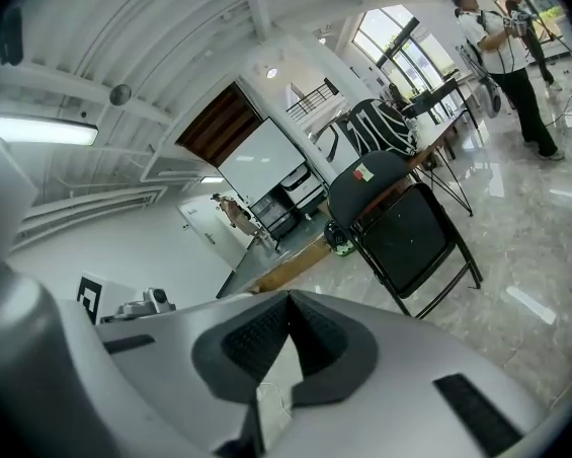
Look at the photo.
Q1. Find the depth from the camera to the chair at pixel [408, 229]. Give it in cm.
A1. 57 centimetres

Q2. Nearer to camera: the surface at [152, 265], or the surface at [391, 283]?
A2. the surface at [391, 283]

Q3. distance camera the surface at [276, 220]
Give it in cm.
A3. 290 centimetres

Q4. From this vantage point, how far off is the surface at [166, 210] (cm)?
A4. 276 centimetres

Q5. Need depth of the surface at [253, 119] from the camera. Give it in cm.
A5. 234 centimetres

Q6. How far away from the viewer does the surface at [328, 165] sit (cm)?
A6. 187 centimetres

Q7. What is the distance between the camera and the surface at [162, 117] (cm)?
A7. 129 centimetres

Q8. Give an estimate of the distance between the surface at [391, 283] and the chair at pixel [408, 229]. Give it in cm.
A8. 26 centimetres

